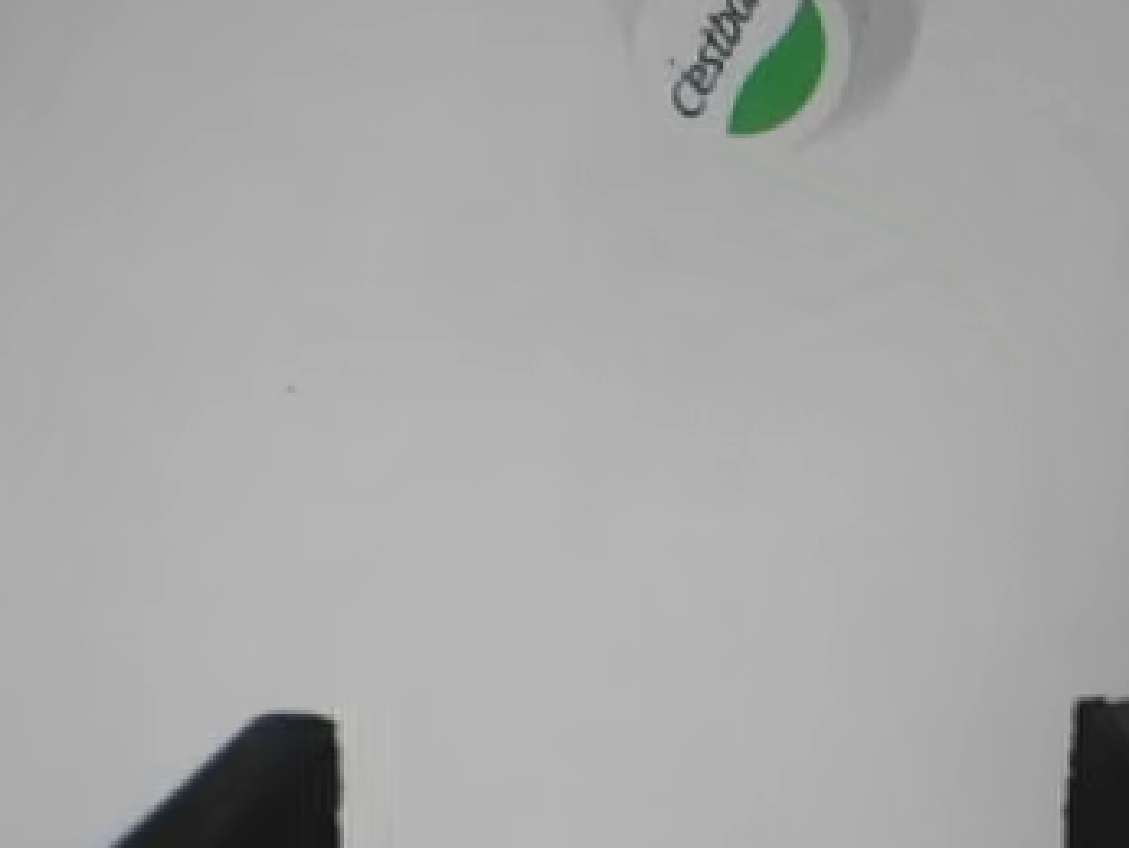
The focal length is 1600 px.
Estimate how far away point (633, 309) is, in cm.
23.7
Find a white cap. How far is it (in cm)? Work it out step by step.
Pixel: (741, 44)
Edge pixels: (634, 20), (848, 54)
Size in pixels = sqrt((848 - 634)^2 + (54 - 20)^2) = 217 px
Physical size: about 3.0 cm
Distance from the camera = focal length * physical size / size in pixels = 1600 * 3.0 / 217 = 22.1 cm
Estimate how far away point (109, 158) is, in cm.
23.5
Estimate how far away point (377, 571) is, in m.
0.252
